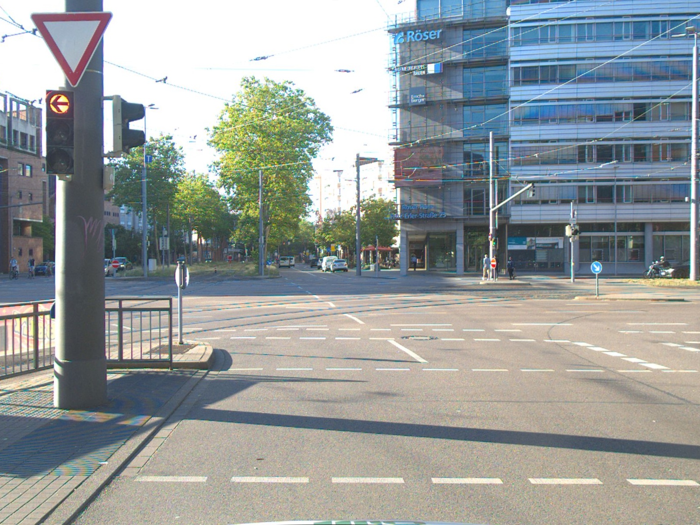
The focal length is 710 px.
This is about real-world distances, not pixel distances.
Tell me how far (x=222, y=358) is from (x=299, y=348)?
1.62 m

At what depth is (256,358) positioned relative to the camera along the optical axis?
36.4 ft

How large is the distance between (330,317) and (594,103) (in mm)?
48065

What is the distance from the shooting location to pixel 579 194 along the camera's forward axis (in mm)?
60518

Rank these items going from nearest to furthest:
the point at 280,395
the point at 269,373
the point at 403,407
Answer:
the point at 403,407
the point at 280,395
the point at 269,373

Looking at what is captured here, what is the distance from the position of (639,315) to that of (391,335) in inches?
337

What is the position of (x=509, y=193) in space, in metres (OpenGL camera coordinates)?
(13.69, 5.66, -61.17)

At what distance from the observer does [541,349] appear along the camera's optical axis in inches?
496

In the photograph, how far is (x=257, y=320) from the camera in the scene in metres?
18.5

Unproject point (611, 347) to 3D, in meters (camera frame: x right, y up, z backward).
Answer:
(4.79, -1.49, -13.07)

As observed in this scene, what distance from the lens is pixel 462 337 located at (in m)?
14.6

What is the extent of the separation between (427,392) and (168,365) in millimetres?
3884

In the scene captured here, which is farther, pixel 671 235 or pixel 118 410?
pixel 671 235

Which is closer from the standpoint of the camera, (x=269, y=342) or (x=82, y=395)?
(x=82, y=395)

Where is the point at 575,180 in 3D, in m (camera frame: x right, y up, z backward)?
(19.10, 6.66, -60.31)

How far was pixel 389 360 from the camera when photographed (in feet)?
36.1

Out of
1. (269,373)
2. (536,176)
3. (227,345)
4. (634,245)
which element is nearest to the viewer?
(269,373)

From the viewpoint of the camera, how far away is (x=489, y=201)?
201ft

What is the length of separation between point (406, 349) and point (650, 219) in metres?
53.4

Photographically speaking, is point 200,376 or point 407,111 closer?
point 200,376

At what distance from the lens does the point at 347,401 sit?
7.85 meters

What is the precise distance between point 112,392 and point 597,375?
6.35m

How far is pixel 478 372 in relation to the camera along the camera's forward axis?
32.6 feet
